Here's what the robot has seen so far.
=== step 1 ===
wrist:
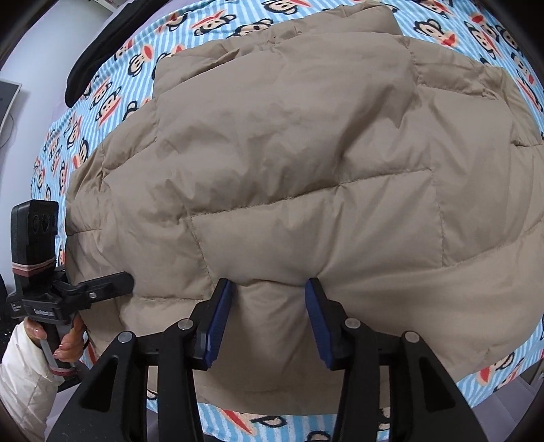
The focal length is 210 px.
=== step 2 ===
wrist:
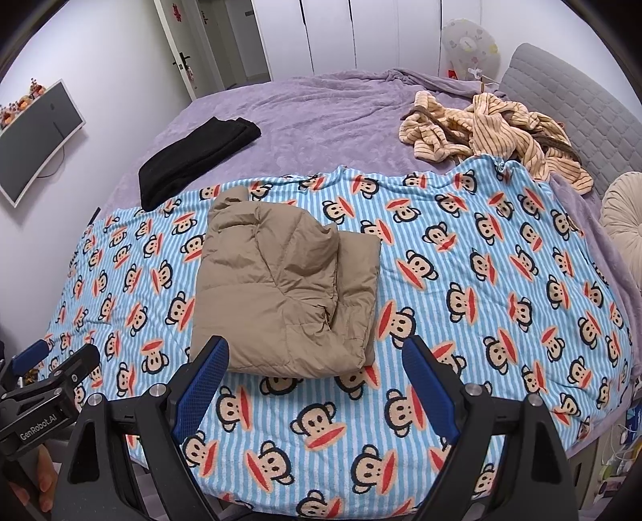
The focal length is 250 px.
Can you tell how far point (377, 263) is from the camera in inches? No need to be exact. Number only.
15
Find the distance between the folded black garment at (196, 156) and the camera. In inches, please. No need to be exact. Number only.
26
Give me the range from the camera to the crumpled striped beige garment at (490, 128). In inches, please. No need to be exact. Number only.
18
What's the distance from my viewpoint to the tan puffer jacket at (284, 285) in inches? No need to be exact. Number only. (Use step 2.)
14
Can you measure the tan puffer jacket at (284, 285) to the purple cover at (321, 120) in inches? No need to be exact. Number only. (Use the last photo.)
28
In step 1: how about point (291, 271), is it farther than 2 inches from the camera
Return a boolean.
true
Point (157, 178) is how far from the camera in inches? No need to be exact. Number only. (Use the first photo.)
5
